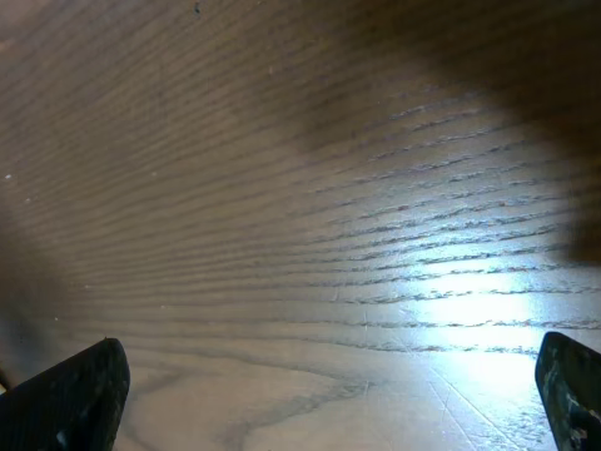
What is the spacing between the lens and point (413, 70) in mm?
113

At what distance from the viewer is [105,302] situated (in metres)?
0.232

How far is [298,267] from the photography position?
0.157 m

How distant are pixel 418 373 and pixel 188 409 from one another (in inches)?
5.55

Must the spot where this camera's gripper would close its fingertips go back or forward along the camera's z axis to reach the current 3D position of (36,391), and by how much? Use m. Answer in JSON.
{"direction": "back", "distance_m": 0.022}

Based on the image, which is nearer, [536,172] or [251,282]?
[536,172]

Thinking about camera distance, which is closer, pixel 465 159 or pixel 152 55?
pixel 465 159

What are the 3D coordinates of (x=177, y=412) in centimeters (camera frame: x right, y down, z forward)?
(-7.0, 10.6, 23.4)

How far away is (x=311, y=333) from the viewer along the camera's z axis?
16.5 centimetres

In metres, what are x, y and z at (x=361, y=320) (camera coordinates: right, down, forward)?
(0.023, 0.035, 0.151)

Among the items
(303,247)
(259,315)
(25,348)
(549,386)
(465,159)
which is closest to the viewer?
(549,386)

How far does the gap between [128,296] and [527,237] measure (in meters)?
0.192

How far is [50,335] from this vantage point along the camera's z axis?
278 mm

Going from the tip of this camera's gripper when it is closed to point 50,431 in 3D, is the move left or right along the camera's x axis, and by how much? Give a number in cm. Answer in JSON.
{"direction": "left", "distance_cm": 5.0}

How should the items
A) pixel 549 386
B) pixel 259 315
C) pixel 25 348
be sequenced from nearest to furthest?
1. pixel 549 386
2. pixel 259 315
3. pixel 25 348

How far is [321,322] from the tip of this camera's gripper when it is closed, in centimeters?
6.6

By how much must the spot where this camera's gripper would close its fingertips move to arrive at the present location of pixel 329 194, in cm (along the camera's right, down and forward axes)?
(0.5, -4.5, 4.5)

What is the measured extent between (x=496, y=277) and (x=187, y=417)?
189mm

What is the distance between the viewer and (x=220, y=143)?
0.155 metres

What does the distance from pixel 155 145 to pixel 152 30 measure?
44mm

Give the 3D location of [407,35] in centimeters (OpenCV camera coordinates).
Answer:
(3.0, -5.3, 11.1)

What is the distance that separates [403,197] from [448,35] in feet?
0.155

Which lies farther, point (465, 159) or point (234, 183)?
point (234, 183)

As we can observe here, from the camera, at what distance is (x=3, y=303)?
0.976ft

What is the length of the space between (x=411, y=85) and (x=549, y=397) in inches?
3.41

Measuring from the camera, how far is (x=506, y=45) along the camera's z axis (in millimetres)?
100

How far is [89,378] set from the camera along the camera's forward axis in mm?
85
